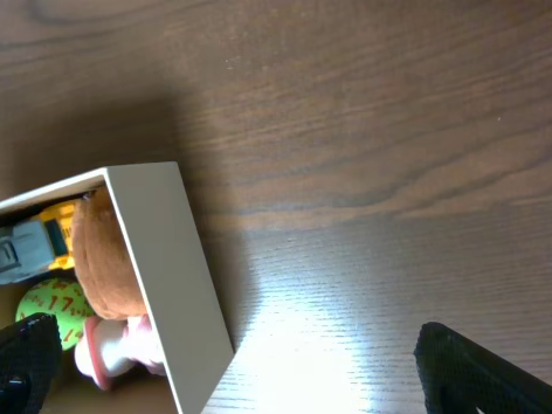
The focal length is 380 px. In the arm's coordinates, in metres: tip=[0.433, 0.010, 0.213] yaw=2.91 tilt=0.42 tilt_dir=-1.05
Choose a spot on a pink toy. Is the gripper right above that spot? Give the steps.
Pink toy: at (119, 343)
Spot straight below the gripper: (316, 219)
Gap right in the image ≈ -0.161 m
Gap up in the image ≈ -0.112 m
Image right, in the arm's axes = (cos(yaw), sin(yaw)) = (cos(2.91), sin(2.91)) = (-0.973, 0.230)
Image up, in the arm's axes = (-sin(yaw), cos(yaw)) = (-0.230, -0.973)
Move = gap right × image right + gap up × image up = -0.161 × (-0.973, 0.230) + (-0.112) × (-0.230, -0.973) = (0.182, 0.072) m
Target = tip + move = (0.433, 0.010) + (0.182, 0.072) = (0.615, 0.082) m
Length of the move = √(0.182² + 0.072²) = 0.196 m
Lined up (within 0.02 m)? 0.196 ≥ 0.02, so no
